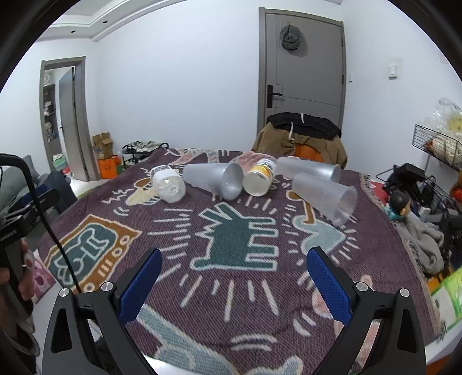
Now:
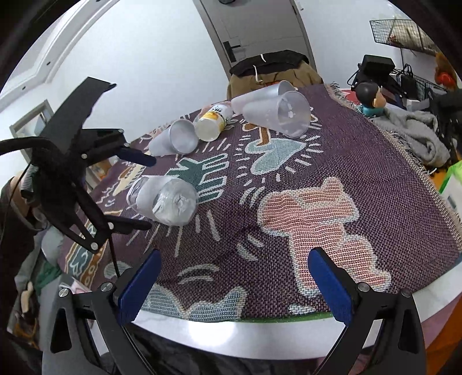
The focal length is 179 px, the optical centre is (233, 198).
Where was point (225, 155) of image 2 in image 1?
[273, 220]
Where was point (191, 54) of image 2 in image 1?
[235, 83]
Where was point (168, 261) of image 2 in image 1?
[216, 323]
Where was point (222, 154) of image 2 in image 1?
[269, 218]
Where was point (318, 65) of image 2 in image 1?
[342, 139]
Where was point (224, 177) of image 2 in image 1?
[275, 247]
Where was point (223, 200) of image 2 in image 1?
[282, 276]
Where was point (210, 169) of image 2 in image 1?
[258, 231]
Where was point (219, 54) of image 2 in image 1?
[259, 95]
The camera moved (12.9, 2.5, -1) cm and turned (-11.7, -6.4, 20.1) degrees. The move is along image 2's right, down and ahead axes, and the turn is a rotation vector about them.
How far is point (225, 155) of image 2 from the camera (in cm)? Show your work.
Match in image 1: (273, 220)
Lens distortion: small
Without the rotation = (273, 220) rotated by (11.7, 6.4, -20.1) degrees = (293, 165)
Parallax in x = 293 - 225 = 68 px
Pixels from centre = 293 - 233 = 60 px
Depth = (focal length * move right - pixels from centre * move ahead) / parallax = (179 * 12.9 - 60 * (-1)) / 68 = (2309.1 - (-60)) / 68 = 2369.1 / 68 = 34.8 cm
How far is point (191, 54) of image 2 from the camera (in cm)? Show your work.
Match in image 1: (235, 83)
Lens distortion: too large to triangulate
Estimated depth: about 127.3 cm
